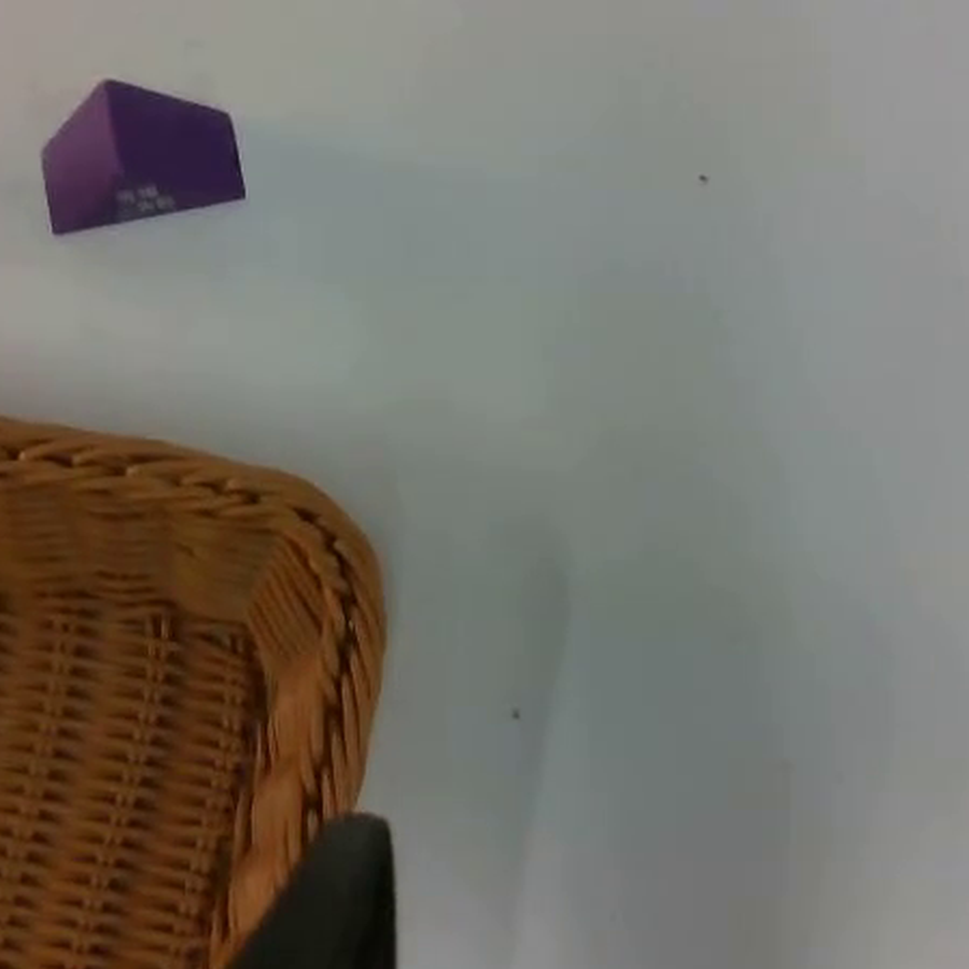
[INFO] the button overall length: not found
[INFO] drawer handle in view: no
